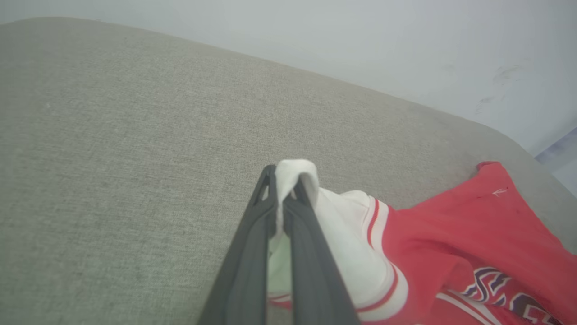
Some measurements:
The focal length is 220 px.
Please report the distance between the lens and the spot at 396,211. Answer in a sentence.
Along the camera's viewing axis, the spot at 396,211 is 21.5 centimetres out.
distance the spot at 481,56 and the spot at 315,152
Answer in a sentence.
The actual distance between the spot at 481,56 and the spot at 315,152 is close to 68.3 centimetres.
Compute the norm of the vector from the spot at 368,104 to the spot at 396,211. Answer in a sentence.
A string stretched from the spot at 368,104 to the spot at 396,211 would measure 21.7 centimetres.
